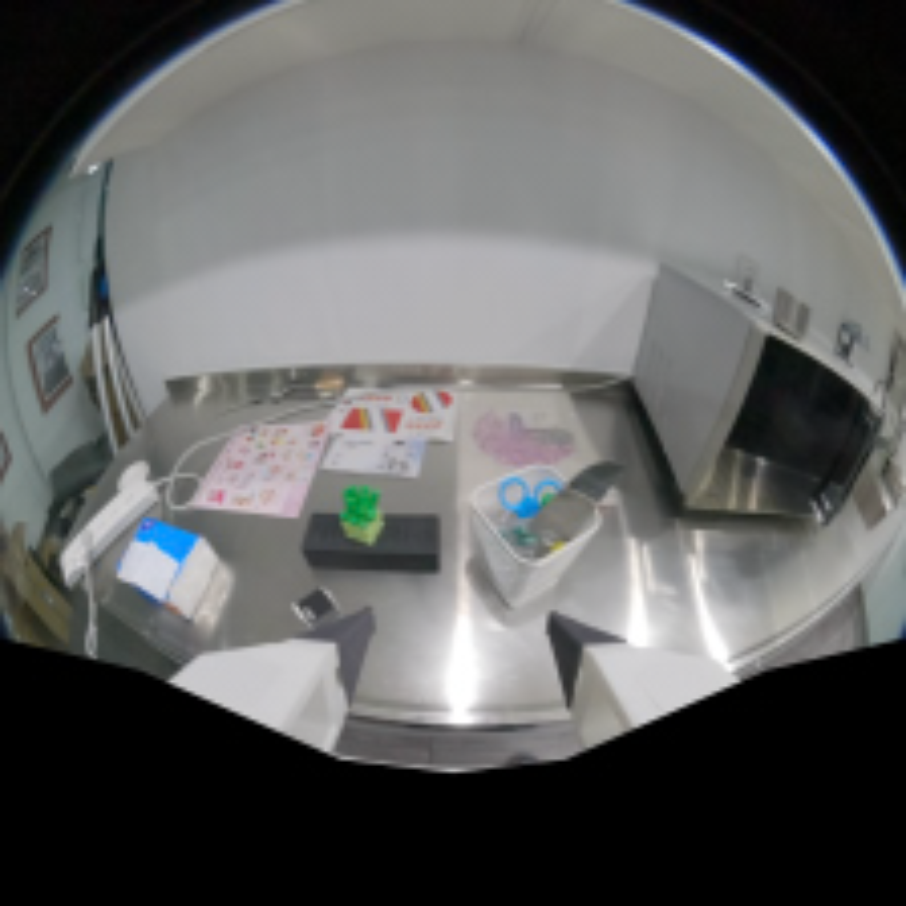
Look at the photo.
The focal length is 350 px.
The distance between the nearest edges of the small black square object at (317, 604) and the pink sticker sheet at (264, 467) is 14 centimetres.
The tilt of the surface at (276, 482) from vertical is 89 degrees.
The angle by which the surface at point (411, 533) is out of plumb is 88 degrees.
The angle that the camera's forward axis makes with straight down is 49 degrees.
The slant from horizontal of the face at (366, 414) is 1 degree.
